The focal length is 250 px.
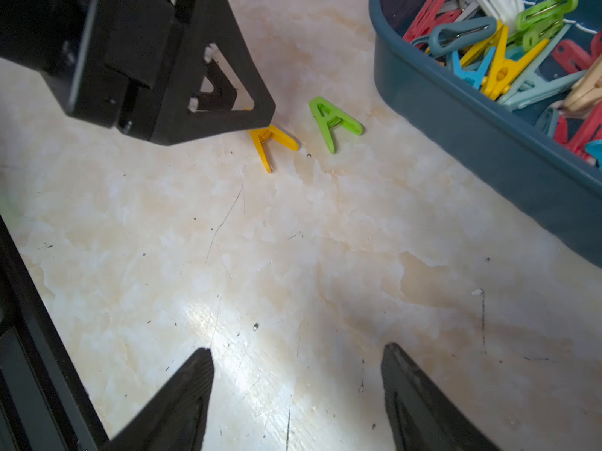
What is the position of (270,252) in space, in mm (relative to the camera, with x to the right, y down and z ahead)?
(-23, 19, 189)

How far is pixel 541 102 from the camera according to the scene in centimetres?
18.2

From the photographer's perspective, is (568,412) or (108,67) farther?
(568,412)

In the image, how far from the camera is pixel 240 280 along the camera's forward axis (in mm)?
187

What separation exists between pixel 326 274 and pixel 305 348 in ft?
0.156

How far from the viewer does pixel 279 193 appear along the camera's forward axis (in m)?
0.199

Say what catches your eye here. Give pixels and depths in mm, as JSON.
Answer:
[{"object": "box wall", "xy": [492, 155], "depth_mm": 147}]

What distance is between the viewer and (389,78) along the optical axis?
16.7 cm

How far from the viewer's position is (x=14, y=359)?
195mm

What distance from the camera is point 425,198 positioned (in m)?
0.183

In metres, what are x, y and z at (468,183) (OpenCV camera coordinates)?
(0.120, -0.028, 0.181)

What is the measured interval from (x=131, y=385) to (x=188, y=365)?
5.58 inches

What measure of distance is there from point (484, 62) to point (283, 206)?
0.170 metres

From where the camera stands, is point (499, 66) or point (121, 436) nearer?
point (121, 436)

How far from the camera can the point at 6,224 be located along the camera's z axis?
0.231m

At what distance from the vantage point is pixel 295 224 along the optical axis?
191 millimetres

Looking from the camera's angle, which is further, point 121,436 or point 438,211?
point 438,211

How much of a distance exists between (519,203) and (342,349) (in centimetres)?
14.2
